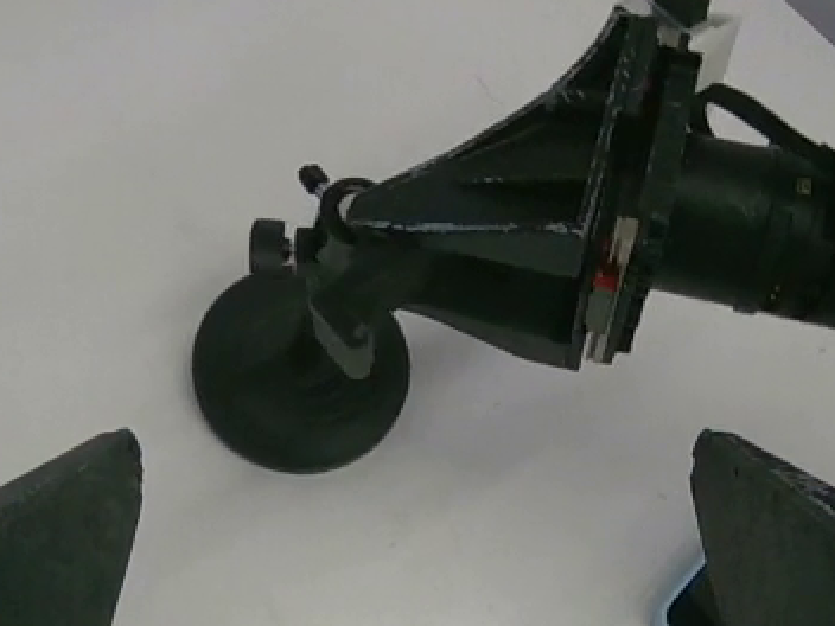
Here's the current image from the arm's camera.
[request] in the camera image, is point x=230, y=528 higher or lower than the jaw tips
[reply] Lower
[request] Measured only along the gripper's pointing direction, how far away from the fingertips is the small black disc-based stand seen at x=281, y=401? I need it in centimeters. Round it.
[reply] 19cm
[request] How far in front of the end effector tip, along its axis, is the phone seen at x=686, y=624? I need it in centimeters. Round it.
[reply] 10cm
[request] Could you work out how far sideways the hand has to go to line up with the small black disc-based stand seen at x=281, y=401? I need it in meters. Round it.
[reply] Left 0.07m
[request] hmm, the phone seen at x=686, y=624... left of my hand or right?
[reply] Right
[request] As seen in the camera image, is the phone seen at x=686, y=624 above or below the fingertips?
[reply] Below
